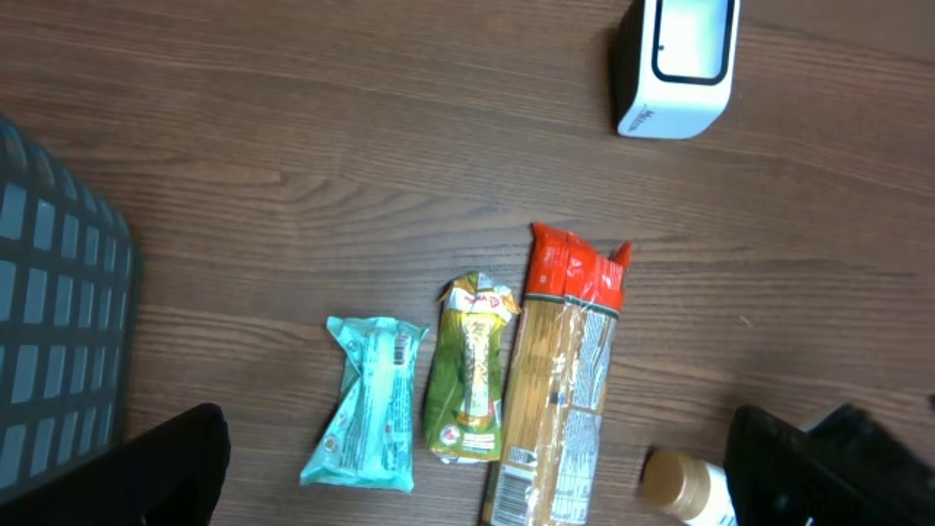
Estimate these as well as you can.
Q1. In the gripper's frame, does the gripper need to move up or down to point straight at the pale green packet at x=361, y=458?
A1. down

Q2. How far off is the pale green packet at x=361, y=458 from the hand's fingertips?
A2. 0.276 m

